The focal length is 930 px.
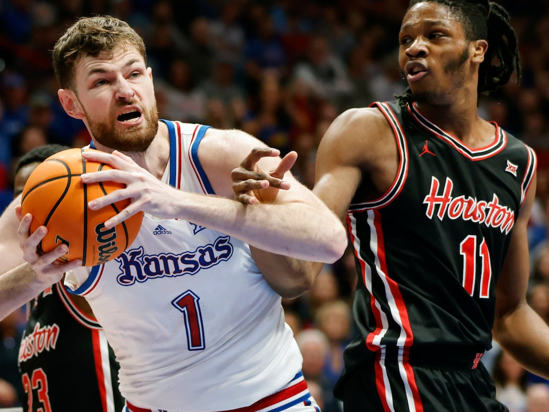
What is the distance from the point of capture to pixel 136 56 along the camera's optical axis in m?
3.42

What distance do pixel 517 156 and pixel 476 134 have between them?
21 cm

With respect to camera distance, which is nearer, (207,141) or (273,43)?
(207,141)

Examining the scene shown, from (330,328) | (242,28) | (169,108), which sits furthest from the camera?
(242,28)

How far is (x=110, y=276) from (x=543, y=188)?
9772mm

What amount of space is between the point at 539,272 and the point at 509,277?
624cm

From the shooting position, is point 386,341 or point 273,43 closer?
point 386,341

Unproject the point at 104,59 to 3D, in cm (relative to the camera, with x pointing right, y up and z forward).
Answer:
(-62, 53, 337)

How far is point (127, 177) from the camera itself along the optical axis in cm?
290

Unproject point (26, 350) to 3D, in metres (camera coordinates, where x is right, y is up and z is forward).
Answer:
(-1.15, -0.67, 4.32)

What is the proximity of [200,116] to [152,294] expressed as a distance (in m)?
8.16

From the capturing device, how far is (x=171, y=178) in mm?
3435

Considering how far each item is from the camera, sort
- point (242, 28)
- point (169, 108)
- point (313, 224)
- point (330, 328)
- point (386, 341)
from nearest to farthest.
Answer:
point (313, 224) < point (386, 341) < point (330, 328) < point (169, 108) < point (242, 28)

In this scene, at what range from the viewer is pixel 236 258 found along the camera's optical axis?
11.5 ft

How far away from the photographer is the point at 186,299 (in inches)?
134

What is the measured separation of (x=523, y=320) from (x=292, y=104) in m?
7.84

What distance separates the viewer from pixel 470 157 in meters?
3.99

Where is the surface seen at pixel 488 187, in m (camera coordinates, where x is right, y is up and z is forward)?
(0.90, 0.08, 3.97)

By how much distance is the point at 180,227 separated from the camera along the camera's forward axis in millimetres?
3401

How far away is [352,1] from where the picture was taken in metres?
14.8

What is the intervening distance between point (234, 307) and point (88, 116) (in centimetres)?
89

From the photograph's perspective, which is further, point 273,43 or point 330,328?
point 273,43

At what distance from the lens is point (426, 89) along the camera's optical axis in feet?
13.0
